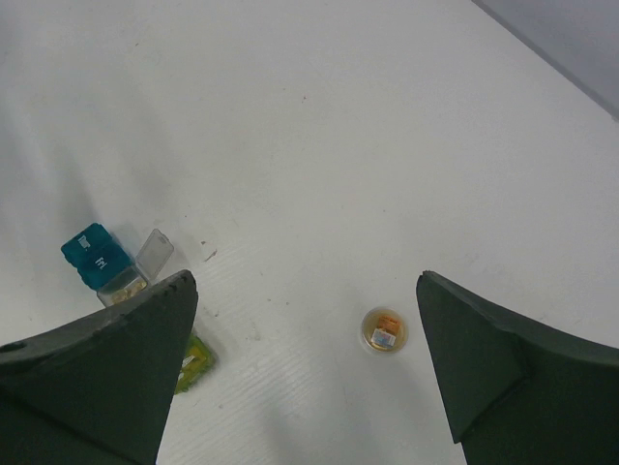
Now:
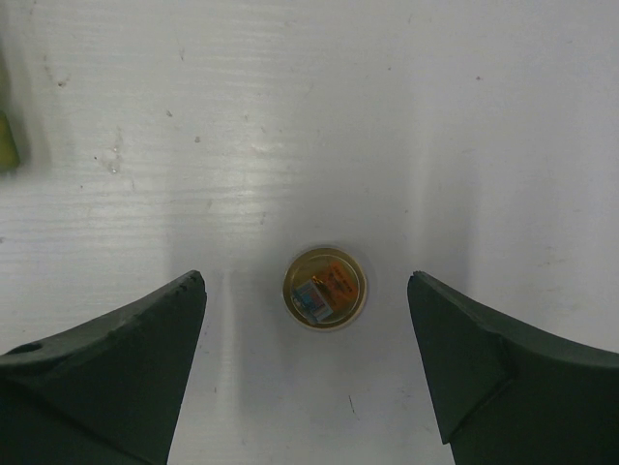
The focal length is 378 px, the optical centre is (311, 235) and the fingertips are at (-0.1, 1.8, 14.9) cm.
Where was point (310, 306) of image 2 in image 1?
[384, 341]
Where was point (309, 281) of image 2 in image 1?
[376, 329]
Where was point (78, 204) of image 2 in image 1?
[249, 365]
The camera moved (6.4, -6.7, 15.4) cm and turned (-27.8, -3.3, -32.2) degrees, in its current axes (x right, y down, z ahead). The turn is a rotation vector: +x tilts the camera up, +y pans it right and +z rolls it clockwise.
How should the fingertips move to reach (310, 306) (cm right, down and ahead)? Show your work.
In image 1: (384, 341)
Lens distortion: small
Without the rotation = (384, 341) rotated by (27.8, 3.3, 32.2) degrees = (387, 192)
Disparity in y = 192 - 306 = -114 px
Pixels from centre = 192 - 235 = -43 px
Depth = (focal length * move down - pixels from centre * move ahead) / disparity = (378 * (-6.7) - (-43) * 15.4) / (-114) = (-2532.6 - (-662.2)) / (-114) = -1870.4 / (-114) = 16.4 cm
Right of the camera = (x - centre x) * depth / focal length = (310 - 311) * 16.4 / 378 = 0.0 cm
Down from the camera = (y - centre y) * depth / focal length = (306 - 235) * 16.4 / 378 = 3.1 cm
Offset = (right, down, depth) - fingertips = (0.0, 3.1, 16.4) - (-0.1, 1.8, 14.9) = (0.1, 1.3, 1.5) cm
If I closed now, would that point be between the fingertips? no
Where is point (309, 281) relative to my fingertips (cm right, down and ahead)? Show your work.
In image 1: (376, 329)
Lens distortion: small
Without the rotation = (376, 329) rotated by (27.8, 3.3, 32.2) degrees = (387, 178)
Disparity in y = 178 - 281 = -103 px
Pixels from centre = 178 - 235 = -57 px
Depth = (focal length * move down - pixels from centre * move ahead) / disparity = (378 * (-6.7) - (-57) * 15.4) / (-103) = (-2532.6 - (-877.8)) / (-103) = -1654.8 / (-103) = 16.1 cm
Right of the camera = (x - centre x) * depth / focal length = (309 - 311) * 16.1 / 378 = -0.1 cm
Down from the camera = (y - centre y) * depth / focal length = (281 - 235) * 16.1 / 378 = 2.0 cm
Offset = (right, down, depth) - fingertips = (-0.1, 2.0, 16.1) - (-0.1, 1.8, 14.9) = (0.0, 0.2, 1.2) cm
If I closed now, would that point be between the fingertips? maybe
